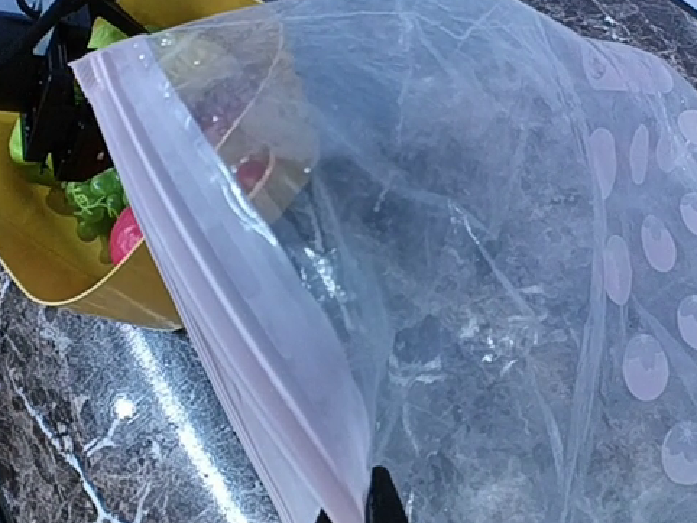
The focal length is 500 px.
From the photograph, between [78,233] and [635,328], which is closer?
[635,328]

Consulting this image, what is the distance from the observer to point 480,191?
1.019 feet

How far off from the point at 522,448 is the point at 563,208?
0.150m

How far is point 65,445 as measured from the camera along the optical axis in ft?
1.041

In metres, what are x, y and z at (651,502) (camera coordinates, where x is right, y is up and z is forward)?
(0.166, -0.136, 0.218)

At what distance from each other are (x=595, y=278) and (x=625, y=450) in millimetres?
104

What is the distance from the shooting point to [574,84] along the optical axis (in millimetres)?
320

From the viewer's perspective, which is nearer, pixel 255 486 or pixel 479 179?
pixel 255 486

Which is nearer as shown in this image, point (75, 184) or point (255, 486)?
point (255, 486)

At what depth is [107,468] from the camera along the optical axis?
0.996 feet

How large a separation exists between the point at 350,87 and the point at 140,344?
0.235 m

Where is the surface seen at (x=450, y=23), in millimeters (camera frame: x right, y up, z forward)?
(81, 189, 357)

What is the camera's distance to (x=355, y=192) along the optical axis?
319mm

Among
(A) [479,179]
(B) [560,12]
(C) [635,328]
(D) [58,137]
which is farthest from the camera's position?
(B) [560,12]

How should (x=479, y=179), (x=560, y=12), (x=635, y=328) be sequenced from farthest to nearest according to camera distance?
(x=560, y=12), (x=479, y=179), (x=635, y=328)

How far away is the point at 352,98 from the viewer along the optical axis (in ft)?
1.082

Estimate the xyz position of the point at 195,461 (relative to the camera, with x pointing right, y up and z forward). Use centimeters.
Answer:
(-9.8, -12.9, 29.2)

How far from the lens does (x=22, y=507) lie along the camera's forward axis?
0.308 m

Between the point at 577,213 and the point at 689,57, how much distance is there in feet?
0.570

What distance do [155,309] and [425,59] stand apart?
0.844 feet

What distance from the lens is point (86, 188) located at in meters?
0.328

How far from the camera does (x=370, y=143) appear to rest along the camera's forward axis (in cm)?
32.6

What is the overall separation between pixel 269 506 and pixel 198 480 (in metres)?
0.051
